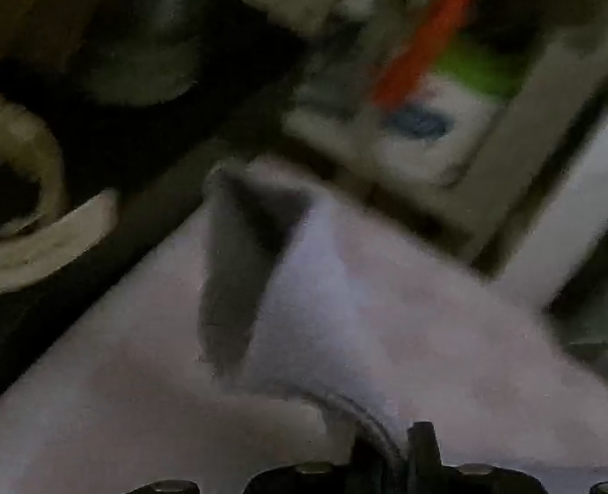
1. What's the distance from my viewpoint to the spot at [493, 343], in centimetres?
35.2 centimetres
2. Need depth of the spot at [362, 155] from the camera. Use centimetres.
46.3 centimetres
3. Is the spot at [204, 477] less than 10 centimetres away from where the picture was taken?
no
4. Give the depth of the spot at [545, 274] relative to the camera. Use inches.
15.4 inches
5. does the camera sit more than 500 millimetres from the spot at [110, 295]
no
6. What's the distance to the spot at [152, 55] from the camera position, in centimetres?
27.1 centimetres
